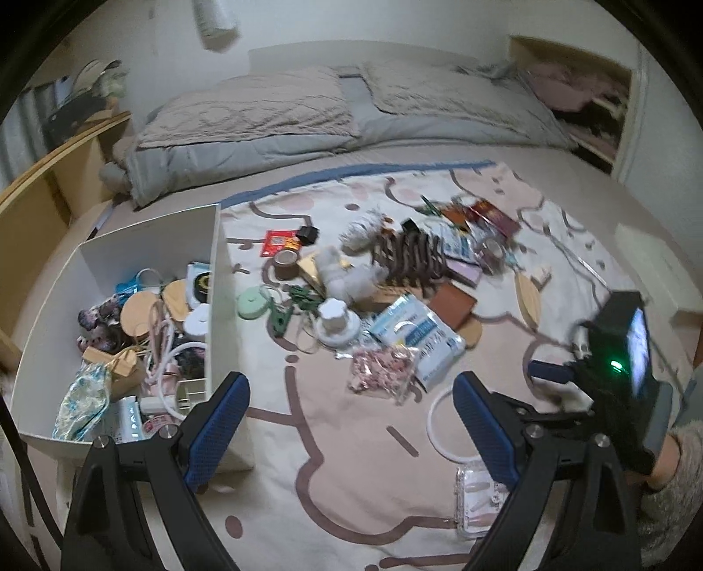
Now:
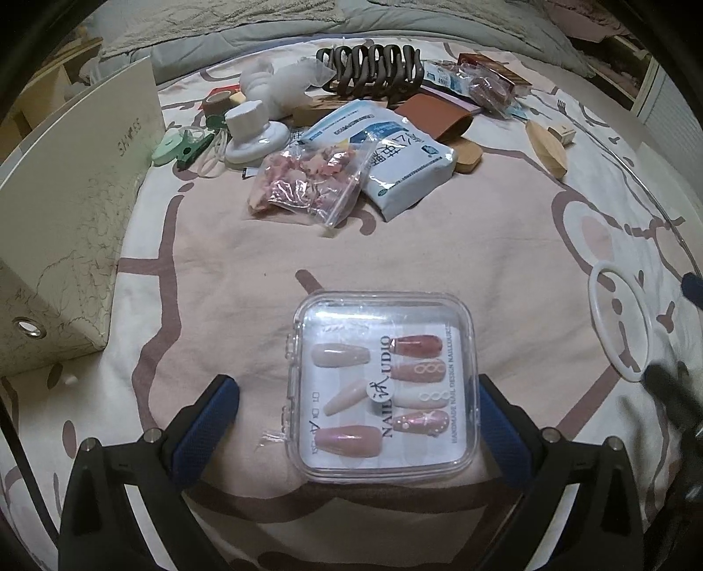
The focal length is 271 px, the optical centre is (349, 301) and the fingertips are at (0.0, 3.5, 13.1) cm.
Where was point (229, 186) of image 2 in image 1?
[328, 365]
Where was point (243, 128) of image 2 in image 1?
[334, 324]
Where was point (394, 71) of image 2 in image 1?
[426, 264]
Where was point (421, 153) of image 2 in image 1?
[446, 347]
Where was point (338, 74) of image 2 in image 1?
[388, 266]
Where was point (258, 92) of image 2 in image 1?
[336, 287]
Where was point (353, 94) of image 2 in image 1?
[397, 280]
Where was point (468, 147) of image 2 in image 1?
[473, 326]
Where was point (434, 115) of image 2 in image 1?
[453, 306]
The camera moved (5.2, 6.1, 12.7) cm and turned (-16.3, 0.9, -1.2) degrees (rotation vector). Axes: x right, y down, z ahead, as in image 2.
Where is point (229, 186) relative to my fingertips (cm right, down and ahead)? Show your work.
Same point in image 1: (328, 365)
Lens distortion: too large to triangulate
Depth by eye ≈ 15.3 cm
Right of the camera ≈ -7.8 cm
Down from the camera ≈ -7.5 cm
From the fingertips = (right, down, depth) - fingertips = (-7.8, -7.5, 15.3) - (0.0, 3.5, 13.1) = (-7.8, -11.0, 2.2) cm
Is that point where the fingertips would close? no
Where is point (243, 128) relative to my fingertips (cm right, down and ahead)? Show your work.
Same point in image 1: (334, 324)
Lens distortion: too large to triangulate
Depth by eye ≈ 14.3 cm
Right of the camera ≈ -7.0 cm
Down from the camera ≈ -11.5 cm
From the fingertips = (right, down, depth) - fingertips = (-7.0, -11.5, 14.3) - (0.0, 3.5, 13.1) = (-7.0, -15.0, 1.2) cm
Is that point where the fingertips would close? no
